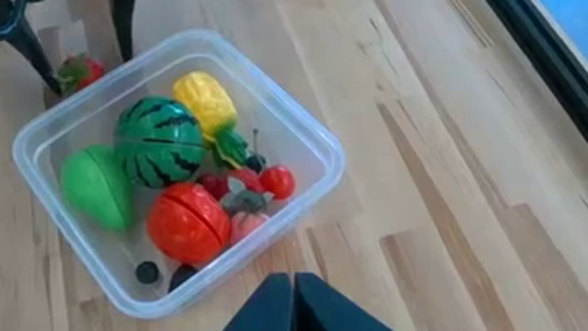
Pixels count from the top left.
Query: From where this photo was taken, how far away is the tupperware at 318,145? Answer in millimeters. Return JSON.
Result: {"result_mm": 423}
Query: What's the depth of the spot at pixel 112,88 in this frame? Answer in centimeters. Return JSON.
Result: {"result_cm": 43.6}
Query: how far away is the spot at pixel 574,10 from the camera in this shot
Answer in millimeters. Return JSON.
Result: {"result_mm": 1637}
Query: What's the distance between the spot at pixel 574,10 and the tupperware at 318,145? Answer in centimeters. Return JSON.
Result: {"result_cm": 149.8}
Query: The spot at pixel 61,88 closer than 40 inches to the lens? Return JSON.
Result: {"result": true}
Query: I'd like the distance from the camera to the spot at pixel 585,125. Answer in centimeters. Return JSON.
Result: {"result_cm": 44.0}
